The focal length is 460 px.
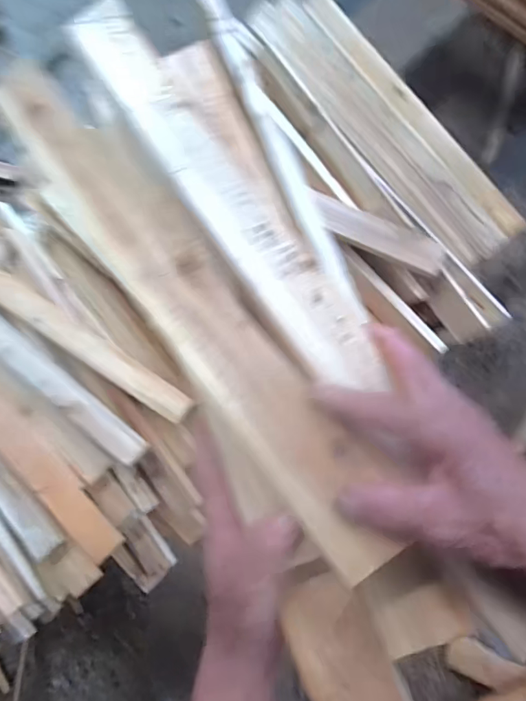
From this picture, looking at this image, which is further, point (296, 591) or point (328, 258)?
point (328, 258)

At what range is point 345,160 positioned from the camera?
0.63 m

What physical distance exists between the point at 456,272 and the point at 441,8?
1.825 ft

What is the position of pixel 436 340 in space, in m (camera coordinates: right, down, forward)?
(0.226, -0.013, 0.606)

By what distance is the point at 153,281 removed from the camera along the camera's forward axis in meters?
0.32

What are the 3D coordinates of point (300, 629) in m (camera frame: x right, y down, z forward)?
(0.023, 0.168, 0.277)

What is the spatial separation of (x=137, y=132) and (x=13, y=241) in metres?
0.47

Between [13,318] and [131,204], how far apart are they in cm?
41.9

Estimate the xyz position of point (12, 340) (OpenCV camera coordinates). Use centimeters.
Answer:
(-35.9, -1.5, 66.4)

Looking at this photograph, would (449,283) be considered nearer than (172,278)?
No

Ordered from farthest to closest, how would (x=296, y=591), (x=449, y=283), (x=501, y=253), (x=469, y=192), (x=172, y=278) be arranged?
(x=501, y=253)
(x=469, y=192)
(x=449, y=283)
(x=172, y=278)
(x=296, y=591)

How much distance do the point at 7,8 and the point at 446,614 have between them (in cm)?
134.2

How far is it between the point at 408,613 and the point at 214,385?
0.17m

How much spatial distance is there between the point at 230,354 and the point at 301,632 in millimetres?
174

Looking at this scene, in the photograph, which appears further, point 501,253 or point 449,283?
point 501,253

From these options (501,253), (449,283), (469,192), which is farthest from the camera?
(501,253)

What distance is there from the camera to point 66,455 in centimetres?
62.0

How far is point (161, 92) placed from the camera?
0.33 m

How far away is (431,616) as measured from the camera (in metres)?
0.26

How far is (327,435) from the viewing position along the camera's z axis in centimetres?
26.5

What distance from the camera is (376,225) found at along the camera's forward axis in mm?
617

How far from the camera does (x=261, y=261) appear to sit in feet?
0.98

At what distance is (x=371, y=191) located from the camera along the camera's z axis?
0.63m
